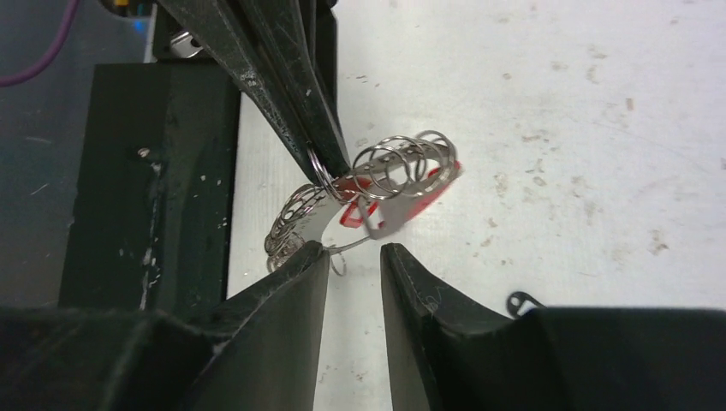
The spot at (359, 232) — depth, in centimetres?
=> 30.7 centimetres
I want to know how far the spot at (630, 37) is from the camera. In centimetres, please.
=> 33.9 centimetres
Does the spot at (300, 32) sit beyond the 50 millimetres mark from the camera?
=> yes
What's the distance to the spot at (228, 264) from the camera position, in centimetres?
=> 30.7 centimetres
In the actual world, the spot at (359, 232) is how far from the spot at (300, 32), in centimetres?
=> 20.7 centimetres
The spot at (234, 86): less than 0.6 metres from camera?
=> yes
